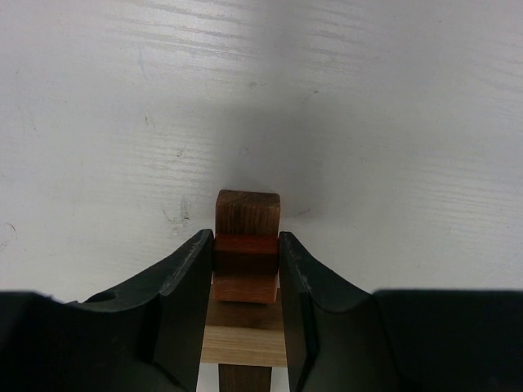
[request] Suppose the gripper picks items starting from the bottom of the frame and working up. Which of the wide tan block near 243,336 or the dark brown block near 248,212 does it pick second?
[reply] the dark brown block
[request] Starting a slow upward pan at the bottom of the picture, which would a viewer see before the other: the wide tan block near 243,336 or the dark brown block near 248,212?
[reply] the wide tan block
